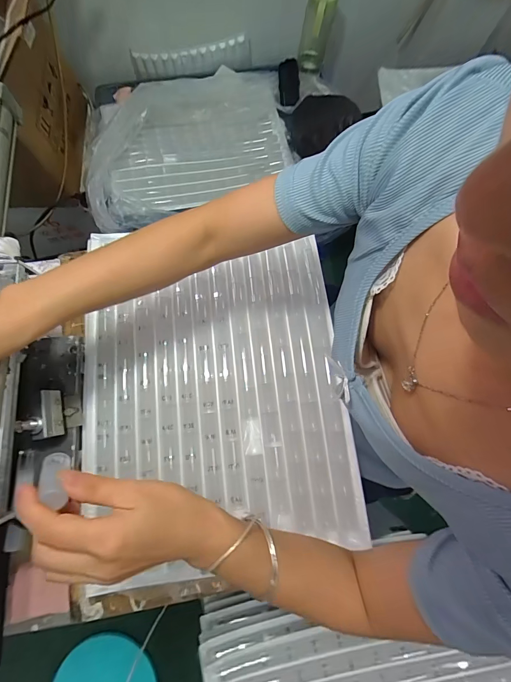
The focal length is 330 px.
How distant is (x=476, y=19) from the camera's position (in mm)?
867

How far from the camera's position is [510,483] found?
19.0 centimetres

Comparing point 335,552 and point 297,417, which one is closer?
point 335,552

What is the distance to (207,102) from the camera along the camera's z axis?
80.5cm

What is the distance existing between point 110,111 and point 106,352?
70.6cm

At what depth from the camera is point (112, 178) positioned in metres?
0.73

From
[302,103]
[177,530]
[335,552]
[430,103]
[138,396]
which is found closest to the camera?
[430,103]

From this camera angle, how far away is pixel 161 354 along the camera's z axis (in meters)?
0.44

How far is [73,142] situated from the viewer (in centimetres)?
83.6

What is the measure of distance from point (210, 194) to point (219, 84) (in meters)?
0.27

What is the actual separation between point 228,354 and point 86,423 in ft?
0.67

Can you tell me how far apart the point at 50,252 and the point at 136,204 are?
1.876ft

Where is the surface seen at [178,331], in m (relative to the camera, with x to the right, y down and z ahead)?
(-0.109, -0.014, 0.451)

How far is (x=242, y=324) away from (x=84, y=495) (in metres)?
0.28

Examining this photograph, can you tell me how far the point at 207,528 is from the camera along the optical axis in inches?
9.80

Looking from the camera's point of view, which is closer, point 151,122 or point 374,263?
point 374,263

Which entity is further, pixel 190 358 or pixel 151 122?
pixel 151 122

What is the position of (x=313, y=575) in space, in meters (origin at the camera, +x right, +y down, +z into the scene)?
(0.048, 0.197, 0.289)

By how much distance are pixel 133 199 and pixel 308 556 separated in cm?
70.5

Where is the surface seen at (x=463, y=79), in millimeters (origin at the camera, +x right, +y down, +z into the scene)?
(123, -156, 192)

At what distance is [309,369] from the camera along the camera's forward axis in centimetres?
44.7

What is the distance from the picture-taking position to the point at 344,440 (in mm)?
438

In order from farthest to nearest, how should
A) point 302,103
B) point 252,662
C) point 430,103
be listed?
point 302,103 > point 252,662 > point 430,103
